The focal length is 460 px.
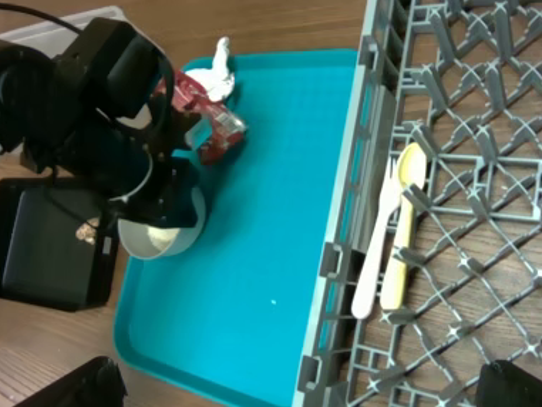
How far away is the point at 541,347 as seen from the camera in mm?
366

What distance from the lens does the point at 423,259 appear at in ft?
1.389

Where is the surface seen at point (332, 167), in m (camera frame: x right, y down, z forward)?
(0.069, -0.040, 0.512)

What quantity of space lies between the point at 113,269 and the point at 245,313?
231 millimetres

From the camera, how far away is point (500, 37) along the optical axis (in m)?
0.414

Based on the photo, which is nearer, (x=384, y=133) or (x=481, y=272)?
(x=481, y=272)

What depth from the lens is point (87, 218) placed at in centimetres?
70.1

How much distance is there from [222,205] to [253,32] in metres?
0.239

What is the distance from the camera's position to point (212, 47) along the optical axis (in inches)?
25.79

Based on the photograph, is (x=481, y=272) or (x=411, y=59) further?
(x=411, y=59)

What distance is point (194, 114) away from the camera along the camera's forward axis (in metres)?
0.514

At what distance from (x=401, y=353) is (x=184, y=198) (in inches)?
10.34

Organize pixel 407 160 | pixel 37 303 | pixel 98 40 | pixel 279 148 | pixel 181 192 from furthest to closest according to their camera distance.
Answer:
pixel 37 303, pixel 279 148, pixel 181 192, pixel 407 160, pixel 98 40

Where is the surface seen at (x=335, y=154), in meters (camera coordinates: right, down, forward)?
(0.072, -0.055, 0.513)

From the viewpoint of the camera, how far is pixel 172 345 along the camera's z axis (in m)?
0.570

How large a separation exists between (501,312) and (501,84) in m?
0.203

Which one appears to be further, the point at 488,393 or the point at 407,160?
the point at 407,160

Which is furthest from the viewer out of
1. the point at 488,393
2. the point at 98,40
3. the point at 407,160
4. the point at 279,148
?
the point at 279,148

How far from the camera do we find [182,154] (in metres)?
0.594

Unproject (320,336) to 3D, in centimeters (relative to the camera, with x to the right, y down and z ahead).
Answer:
(4.3, 11.4, 39.3)

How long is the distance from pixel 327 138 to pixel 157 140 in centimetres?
18.6

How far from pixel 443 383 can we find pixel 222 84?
424 mm

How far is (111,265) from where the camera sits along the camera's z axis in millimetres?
651
